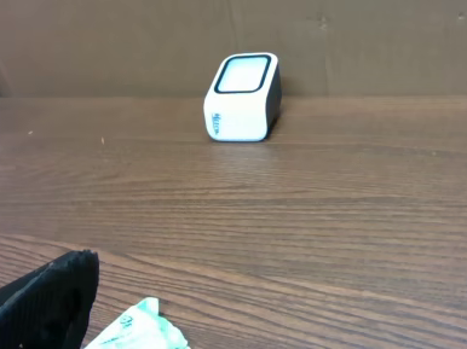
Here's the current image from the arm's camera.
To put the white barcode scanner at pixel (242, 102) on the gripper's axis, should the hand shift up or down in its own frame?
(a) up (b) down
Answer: b
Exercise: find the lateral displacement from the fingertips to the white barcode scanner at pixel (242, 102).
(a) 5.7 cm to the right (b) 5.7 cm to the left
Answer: b
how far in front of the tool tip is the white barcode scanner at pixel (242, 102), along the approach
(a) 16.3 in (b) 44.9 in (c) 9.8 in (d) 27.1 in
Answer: a
